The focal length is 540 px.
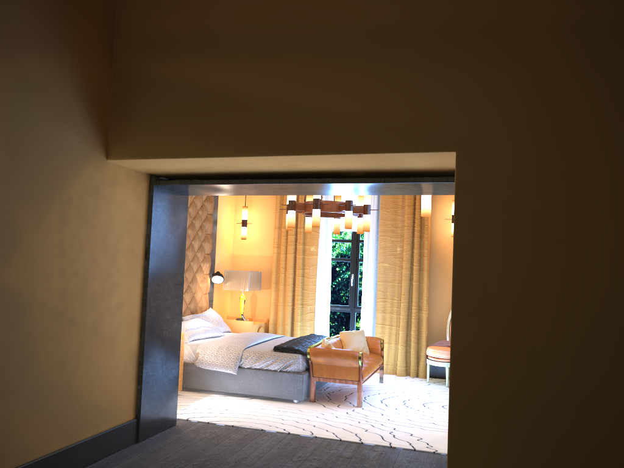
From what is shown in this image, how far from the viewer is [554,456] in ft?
9.86

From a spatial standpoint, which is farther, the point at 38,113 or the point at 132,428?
the point at 132,428

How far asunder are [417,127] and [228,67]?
1387 mm

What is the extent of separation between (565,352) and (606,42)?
5.79 feet

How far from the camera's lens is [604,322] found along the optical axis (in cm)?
298

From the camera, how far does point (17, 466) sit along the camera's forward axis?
10.7ft

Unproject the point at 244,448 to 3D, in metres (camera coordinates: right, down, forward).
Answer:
(-0.55, 1.64, 4.37)

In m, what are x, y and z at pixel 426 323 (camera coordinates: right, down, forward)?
(1.64, 1.12, 7.74)

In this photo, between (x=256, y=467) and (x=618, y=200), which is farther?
(x=256, y=467)

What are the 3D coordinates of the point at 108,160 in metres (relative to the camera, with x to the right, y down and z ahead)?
(-1.50, -0.62, 3.98)

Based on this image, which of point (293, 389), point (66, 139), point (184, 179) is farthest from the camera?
point (293, 389)

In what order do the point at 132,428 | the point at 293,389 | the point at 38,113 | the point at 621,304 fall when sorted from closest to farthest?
the point at 621,304 → the point at 38,113 → the point at 132,428 → the point at 293,389

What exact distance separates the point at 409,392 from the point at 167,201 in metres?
3.86

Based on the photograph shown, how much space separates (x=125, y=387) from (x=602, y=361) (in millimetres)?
3361

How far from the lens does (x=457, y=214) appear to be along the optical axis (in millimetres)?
3236

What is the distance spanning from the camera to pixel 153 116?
12.8 ft

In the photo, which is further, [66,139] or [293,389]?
[293,389]

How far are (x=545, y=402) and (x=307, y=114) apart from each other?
2.26m

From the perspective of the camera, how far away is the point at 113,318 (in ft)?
13.4

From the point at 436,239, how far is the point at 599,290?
4.99 metres

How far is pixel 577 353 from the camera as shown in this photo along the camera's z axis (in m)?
3.00

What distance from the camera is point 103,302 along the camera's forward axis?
156 inches

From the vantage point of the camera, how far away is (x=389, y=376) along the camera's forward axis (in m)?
7.70
